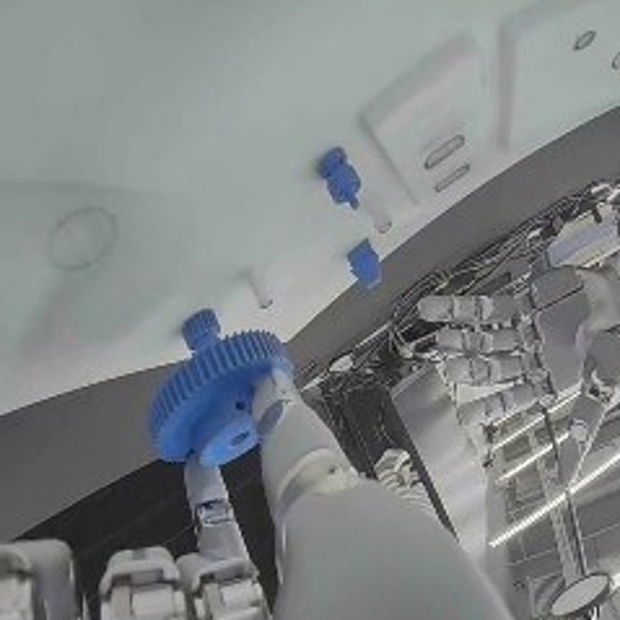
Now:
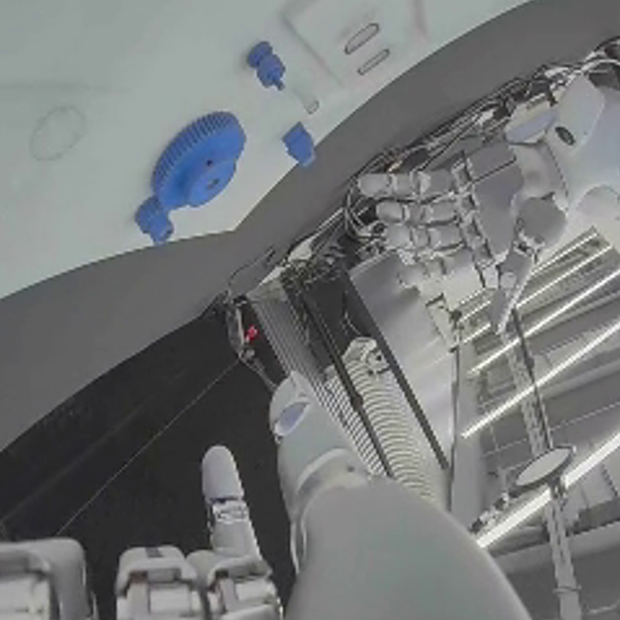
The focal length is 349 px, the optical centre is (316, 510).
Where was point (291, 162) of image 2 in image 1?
[352, 280]
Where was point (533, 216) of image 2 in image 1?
[604, 355]
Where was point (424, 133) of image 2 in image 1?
[474, 252]
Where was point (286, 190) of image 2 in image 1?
[341, 308]
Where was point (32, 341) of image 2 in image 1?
[58, 443]
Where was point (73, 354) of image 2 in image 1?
[105, 454]
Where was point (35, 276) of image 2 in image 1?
[59, 386]
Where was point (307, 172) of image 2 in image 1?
[367, 292]
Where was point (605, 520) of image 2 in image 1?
out of view
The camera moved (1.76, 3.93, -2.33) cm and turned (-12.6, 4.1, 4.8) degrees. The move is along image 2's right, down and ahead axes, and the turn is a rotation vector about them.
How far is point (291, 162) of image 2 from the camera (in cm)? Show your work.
In image 1: (352, 280)
Lens distortion: too large to triangulate
Estimated depth ~ 25.4 cm
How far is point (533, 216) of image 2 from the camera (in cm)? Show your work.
In image 1: (604, 355)
Lens distortion: too large to triangulate
Estimated depth ~ 21.7 cm
